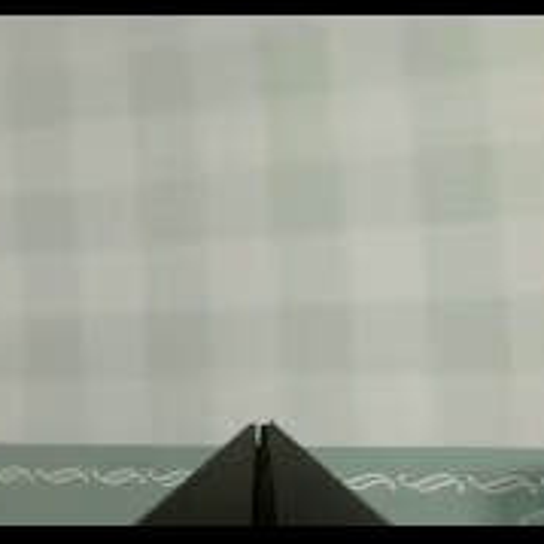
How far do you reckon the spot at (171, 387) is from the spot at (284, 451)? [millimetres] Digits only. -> 265
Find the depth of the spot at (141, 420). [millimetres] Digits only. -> 430
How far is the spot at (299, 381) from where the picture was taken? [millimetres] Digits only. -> 410
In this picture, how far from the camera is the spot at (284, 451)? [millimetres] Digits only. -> 171
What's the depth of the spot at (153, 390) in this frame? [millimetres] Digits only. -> 429
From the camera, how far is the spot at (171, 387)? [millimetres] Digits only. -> 426
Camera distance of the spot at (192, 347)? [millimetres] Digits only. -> 425
